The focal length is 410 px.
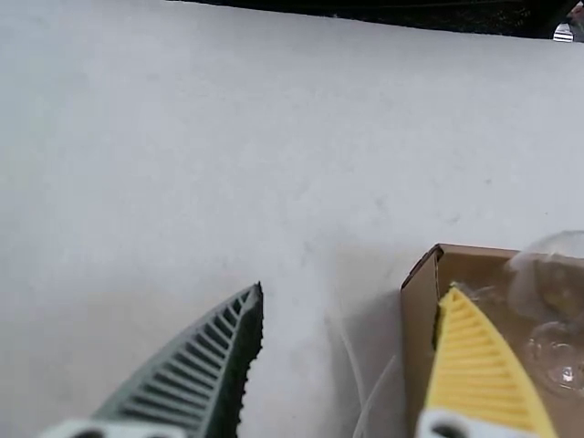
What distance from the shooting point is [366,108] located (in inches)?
9.73

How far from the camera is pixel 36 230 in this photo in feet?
0.626

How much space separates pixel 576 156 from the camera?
0.841 ft

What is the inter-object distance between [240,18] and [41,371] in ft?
0.719

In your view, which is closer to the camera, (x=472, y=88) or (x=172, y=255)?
(x=172, y=255)

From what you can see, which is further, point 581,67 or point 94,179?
point 581,67

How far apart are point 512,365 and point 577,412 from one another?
0.146 metres

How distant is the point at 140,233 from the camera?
196mm

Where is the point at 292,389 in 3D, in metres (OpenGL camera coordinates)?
(0.004, -0.075, -0.178)

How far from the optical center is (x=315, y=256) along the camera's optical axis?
20.4 cm

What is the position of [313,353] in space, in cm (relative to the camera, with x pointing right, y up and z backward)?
(1.4, -6.2, -18.5)

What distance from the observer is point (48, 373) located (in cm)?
16.8

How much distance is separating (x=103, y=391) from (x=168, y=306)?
0.041m

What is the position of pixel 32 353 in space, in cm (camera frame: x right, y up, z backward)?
(-10.2, -5.7, -17.1)

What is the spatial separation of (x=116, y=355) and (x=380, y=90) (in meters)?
0.203

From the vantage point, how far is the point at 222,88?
0.237 meters

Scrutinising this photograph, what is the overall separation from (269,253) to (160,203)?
0.059 m

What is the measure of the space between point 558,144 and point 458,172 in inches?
3.03

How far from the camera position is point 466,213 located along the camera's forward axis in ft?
0.743

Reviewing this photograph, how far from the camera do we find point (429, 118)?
25.2 centimetres

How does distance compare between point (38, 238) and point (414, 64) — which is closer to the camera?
point (38, 238)
